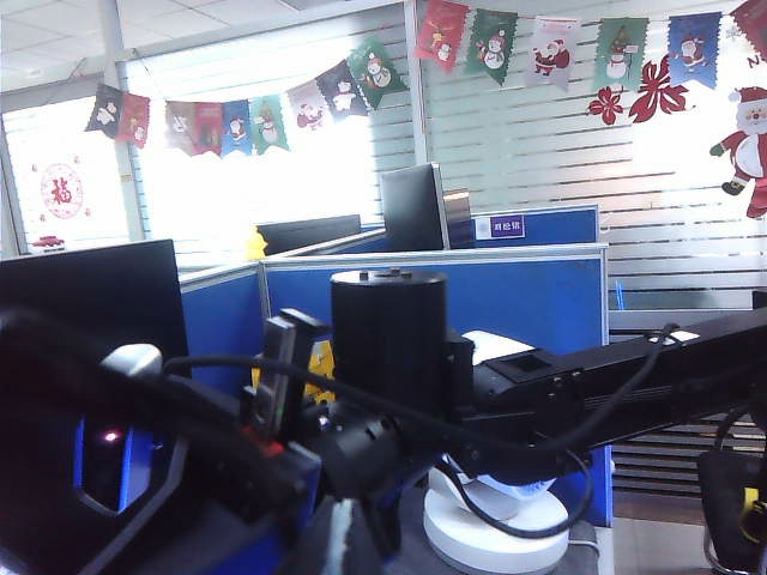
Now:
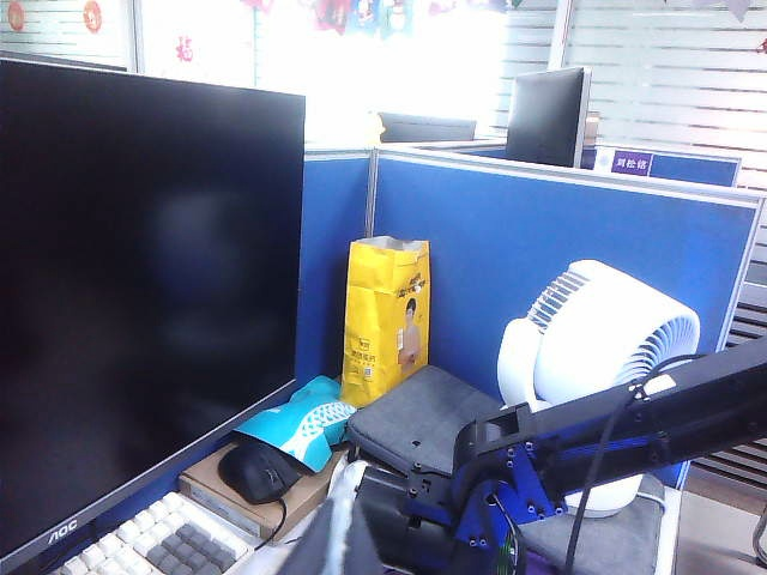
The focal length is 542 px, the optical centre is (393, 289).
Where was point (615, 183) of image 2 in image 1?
[480, 258]
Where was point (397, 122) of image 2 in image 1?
[281, 232]
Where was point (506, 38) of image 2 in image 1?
[372, 136]
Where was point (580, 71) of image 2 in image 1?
[429, 166]
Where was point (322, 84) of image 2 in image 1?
[209, 202]
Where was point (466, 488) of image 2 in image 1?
moved
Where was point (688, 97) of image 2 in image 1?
[540, 161]
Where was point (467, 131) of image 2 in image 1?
[352, 225]
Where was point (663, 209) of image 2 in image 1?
[524, 272]
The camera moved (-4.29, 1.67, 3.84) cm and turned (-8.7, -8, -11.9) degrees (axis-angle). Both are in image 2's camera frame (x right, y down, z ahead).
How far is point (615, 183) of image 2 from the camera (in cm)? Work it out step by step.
In image 1: (480, 258)
Lens distortion: small
Corrected for the turn = (480, 258) rotated by (8.7, 8, 11.9) degrees = (576, 200)
Shift in x = 576 − 615 = -39 px
Pixels from centre = 576 − 393 = 183 px
Depth = (focal length × move right − pixels from centre × move ahead) ÷ shift = (542 × (-4.29) − 183 × 3.84) ÷ (-39) = (-2325.18 − 702.72) ÷ (-39) = -3027.9 ÷ (-39) = 77.6 cm
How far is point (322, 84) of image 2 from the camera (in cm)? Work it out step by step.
In image 1: (209, 202)
Lens distortion: small
Corrected for the turn = (209, 202) rotated by (8.7, 8, 11.9) degrees = (314, 91)
Shift in x = 314 − 322 = -8 px, too small to triangulate
Estimated depth ≈ 250.0 cm
